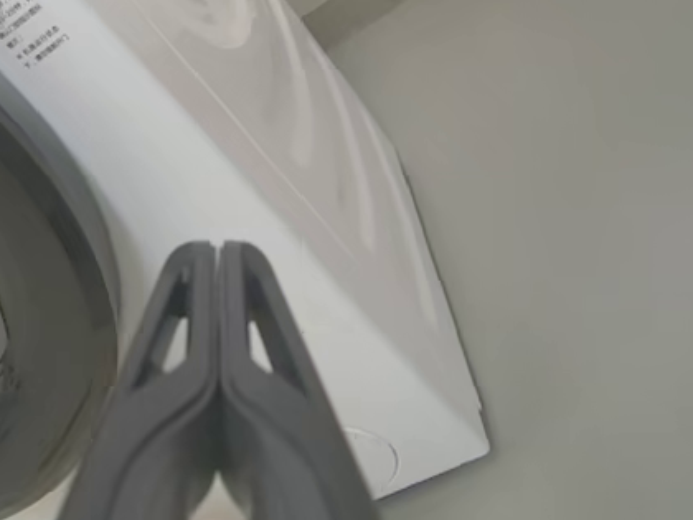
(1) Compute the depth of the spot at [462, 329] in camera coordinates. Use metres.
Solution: Maybe 0.719 m.
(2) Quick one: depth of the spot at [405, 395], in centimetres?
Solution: Approximately 56.0 cm.
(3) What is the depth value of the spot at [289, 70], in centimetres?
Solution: Its depth is about 63.1 cm.
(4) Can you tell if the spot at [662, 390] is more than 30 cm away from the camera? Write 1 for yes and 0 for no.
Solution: 1
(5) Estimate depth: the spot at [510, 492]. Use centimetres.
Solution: Estimated at 60.9 cm.
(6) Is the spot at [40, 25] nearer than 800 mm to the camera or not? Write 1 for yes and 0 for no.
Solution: 1
